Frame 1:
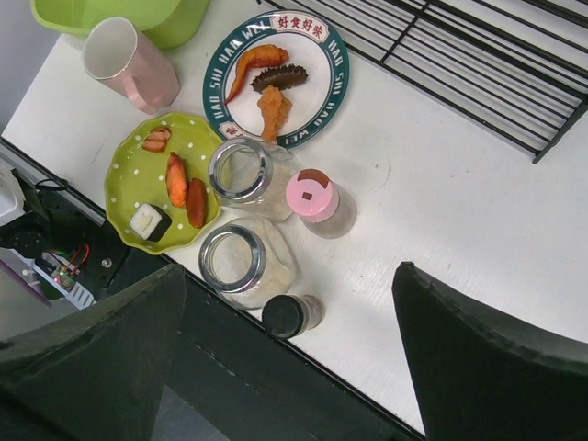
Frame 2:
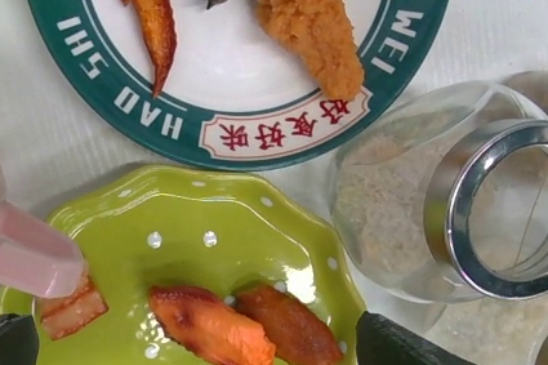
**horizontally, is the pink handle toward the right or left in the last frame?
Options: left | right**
left

